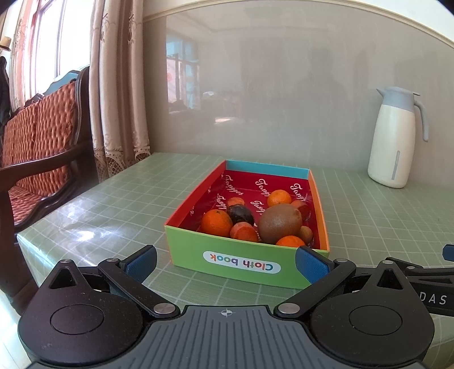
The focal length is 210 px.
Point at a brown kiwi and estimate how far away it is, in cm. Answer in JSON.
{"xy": [279, 223], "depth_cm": 24.3}
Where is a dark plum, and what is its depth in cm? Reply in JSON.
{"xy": [240, 215], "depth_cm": 27.6}
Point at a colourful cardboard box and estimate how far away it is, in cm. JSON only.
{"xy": [241, 264], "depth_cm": 20.3}
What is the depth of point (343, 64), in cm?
45.6
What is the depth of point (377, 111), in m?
0.47
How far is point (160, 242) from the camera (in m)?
0.28
